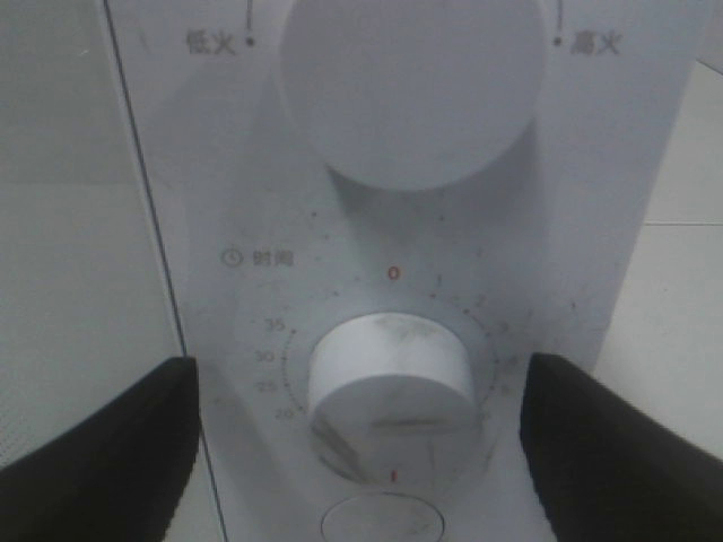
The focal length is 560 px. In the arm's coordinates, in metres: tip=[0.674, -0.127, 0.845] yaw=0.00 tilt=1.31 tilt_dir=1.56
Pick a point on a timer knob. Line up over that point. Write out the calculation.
Timer knob: at (390, 388)
Where the gripper would land: (362, 396)
Offset right in the image ~ 0.005 m
Offset up in the image ~ -0.006 m
Image right, in the arm's axes = (cos(yaw), sin(yaw)) = (cos(0.00), sin(0.00)) = (1.000, 0.000)
Image up, in the arm's axes = (-sin(yaw), cos(yaw)) = (0.000, 1.000)
Move = offset right * image right + offset up * image up = 0.005 * (1.000, 0.000) + (-0.006) * (0.000, 1.000) = (0.005, -0.006) m
New position = tip + move = (0.674, -0.127) + (0.005, -0.006) = (0.679, -0.133) m
Length of the move = sqrt(0.005**2 + (-0.006)**2) = 0.008 m
Already lined up (within 0.02 m)? 0.008 < 0.02, so yes
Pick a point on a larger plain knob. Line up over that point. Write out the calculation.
Larger plain knob: at (414, 84)
Where the gripper would land: (362, 396)
Offset right in the image ~ 0.004 m
Offset up in the image ~ -0.004 m
Image right, in the arm's axes = (cos(yaw), sin(yaw)) = (cos(0.00), sin(0.00)) = (1.000, 0.000)
Image up, in the arm's axes = (-sin(yaw), cos(yaw)) = (0.000, 1.000)
Move = offset right * image right + offset up * image up = 0.004 * (1.000, 0.000) + (-0.004) * (0.000, 1.000) = (0.004, -0.004) m
New position = tip + move = (0.674, -0.127) + (0.004, -0.004) = (0.678, -0.131) m
Length of the move = sqrt(0.004**2 + (-0.004)**2) = 0.006 m
Already lined up (within 0.02 m)? 0.006 < 0.02, so yes
